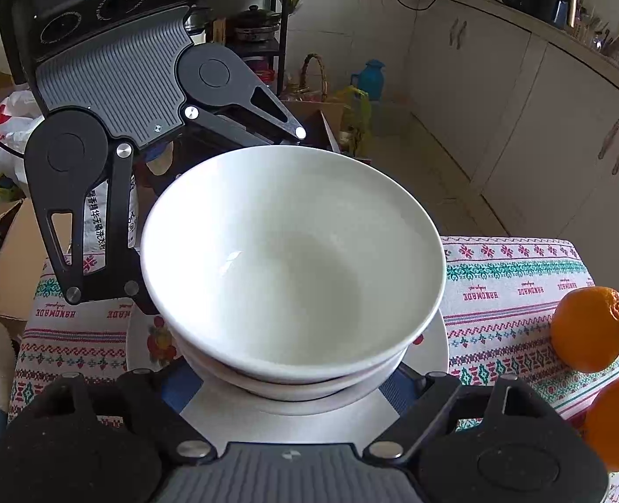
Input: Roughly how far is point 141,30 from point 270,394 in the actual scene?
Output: 169 mm.
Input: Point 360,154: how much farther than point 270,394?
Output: 1069 mm.
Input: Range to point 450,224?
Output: 1178 mm.
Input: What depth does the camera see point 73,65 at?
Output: 102 mm.
